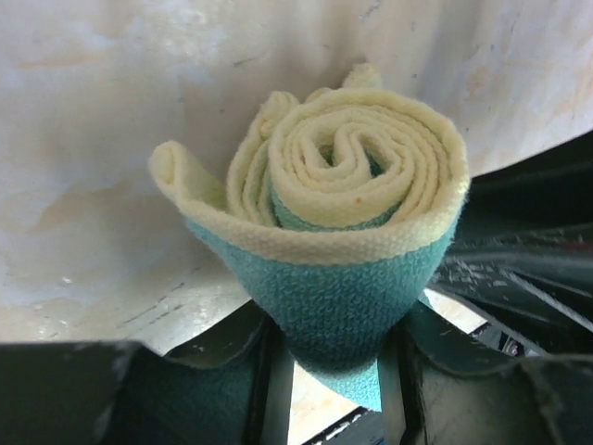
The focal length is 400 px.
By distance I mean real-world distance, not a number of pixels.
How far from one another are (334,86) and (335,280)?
0.243 ft

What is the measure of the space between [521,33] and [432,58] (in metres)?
0.06

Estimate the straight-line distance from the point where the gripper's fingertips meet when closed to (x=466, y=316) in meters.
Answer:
0.20

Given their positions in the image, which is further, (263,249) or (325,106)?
(325,106)

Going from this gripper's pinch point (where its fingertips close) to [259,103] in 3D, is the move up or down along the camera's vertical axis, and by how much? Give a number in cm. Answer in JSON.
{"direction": "up", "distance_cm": 5.3}

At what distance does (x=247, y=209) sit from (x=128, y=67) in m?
0.04

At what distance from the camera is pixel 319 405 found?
22.5 centimetres

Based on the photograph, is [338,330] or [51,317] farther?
[51,317]

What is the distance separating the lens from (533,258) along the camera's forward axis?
11.0 centimetres

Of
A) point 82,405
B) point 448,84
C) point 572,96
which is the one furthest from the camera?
point 572,96

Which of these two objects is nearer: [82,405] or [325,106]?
[82,405]

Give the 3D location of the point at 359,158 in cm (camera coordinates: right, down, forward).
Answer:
(1.4, -1.4, 8.6)

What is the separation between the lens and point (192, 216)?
0.261 ft

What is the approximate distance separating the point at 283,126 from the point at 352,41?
47 mm

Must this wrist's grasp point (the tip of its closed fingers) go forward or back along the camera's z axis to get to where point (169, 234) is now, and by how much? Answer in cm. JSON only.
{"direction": "back", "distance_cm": 3.1}

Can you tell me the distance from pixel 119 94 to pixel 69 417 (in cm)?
7.9

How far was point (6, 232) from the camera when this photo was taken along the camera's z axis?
0.09 meters

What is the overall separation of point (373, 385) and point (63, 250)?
0.09m

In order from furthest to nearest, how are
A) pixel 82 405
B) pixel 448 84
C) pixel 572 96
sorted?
pixel 572 96, pixel 448 84, pixel 82 405

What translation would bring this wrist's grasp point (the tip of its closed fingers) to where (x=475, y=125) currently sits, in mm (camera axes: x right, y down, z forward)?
(71, -66, 35)

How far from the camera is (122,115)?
9.6 centimetres

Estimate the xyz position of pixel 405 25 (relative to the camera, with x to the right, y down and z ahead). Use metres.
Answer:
(0.037, -0.066, 0.130)

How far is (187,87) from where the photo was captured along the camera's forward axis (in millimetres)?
101

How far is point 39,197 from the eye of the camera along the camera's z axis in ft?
0.31

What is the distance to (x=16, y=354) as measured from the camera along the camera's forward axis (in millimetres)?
35

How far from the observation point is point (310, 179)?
0.277 ft

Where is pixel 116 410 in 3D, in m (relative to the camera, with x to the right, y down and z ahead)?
(-0.014, 0.014, 0.032)
